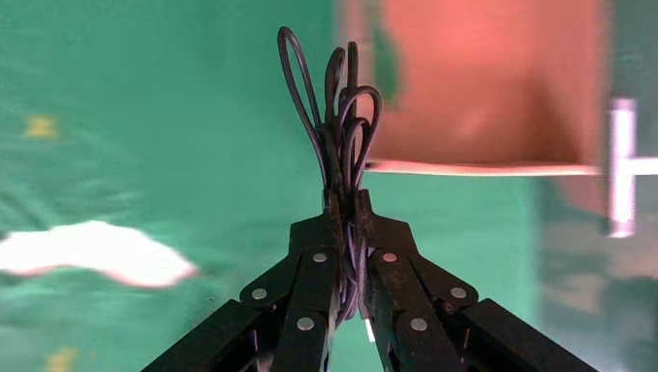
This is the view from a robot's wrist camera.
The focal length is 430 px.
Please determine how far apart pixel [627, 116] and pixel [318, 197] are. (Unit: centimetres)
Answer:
32.1 centimetres
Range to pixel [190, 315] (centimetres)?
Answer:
24.9 centimetres
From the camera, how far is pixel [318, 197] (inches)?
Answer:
11.0 inches
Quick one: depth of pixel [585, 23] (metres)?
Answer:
0.365 metres
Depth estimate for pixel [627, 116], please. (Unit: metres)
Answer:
0.403 metres
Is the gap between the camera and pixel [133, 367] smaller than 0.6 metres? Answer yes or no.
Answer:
yes
